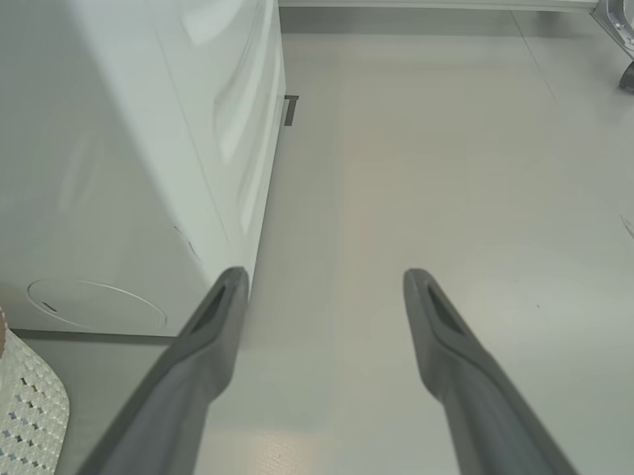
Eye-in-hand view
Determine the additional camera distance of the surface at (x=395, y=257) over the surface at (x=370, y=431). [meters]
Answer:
0.111 metres.
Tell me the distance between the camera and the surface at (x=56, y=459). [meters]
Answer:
Looks like 0.310 metres.
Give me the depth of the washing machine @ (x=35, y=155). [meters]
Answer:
Around 0.182 metres.
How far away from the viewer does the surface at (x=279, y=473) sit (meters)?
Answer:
It's about 0.318 metres away.
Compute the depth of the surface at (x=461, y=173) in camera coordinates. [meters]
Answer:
About 0.531 metres.
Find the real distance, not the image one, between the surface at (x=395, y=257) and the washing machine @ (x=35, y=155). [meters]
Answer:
approx 0.351 metres
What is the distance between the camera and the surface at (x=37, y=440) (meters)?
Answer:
Its depth is about 0.284 metres.
